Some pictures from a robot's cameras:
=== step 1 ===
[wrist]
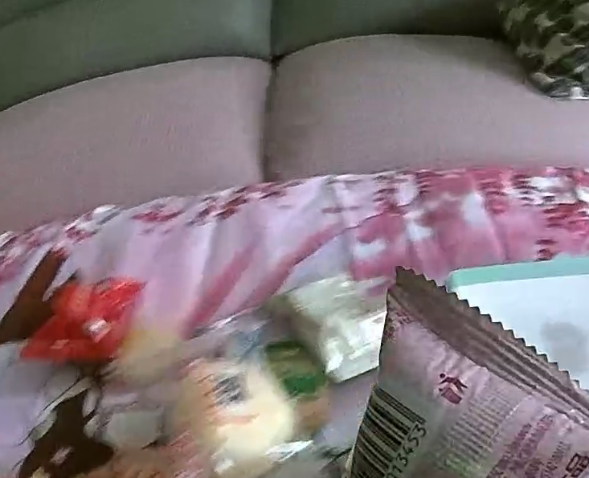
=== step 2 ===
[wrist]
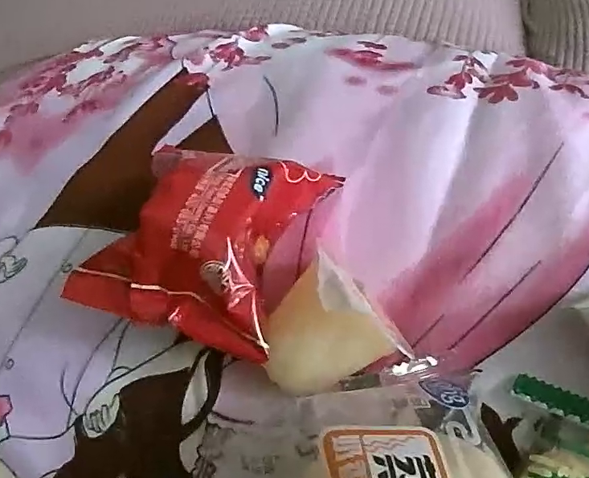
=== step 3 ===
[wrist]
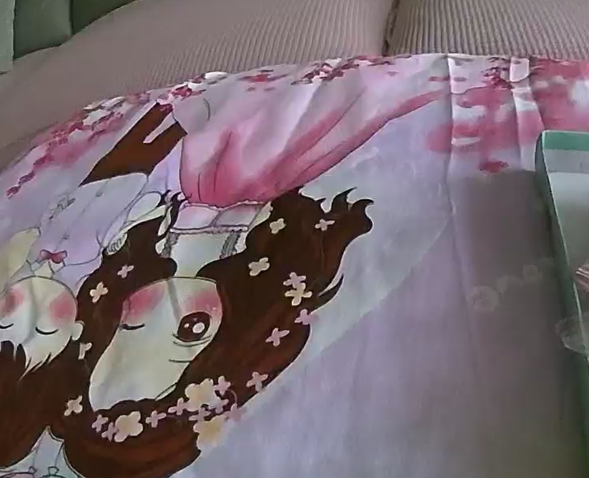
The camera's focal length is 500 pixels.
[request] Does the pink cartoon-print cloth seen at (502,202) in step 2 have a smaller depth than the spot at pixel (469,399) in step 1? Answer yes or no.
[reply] No.
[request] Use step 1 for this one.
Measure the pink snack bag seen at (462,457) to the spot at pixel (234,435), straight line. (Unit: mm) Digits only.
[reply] 131
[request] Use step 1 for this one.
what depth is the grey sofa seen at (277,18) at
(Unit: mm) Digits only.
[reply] 961
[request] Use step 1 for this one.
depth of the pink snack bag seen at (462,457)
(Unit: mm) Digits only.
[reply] 79
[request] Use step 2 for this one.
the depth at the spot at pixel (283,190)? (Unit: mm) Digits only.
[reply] 156
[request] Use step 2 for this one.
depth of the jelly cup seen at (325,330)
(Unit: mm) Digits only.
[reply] 134
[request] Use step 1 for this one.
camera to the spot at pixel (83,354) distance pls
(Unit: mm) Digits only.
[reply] 276
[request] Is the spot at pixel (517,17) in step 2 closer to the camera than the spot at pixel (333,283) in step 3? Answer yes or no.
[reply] No.
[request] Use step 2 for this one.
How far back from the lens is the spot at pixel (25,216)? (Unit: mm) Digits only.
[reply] 220
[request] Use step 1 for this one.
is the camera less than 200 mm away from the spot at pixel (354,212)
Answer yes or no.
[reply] No.
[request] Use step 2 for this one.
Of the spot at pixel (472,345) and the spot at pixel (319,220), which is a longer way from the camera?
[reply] spot at pixel (319,220)
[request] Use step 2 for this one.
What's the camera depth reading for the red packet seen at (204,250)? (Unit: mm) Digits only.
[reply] 132
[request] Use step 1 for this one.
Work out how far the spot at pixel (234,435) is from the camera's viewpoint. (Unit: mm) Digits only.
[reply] 190
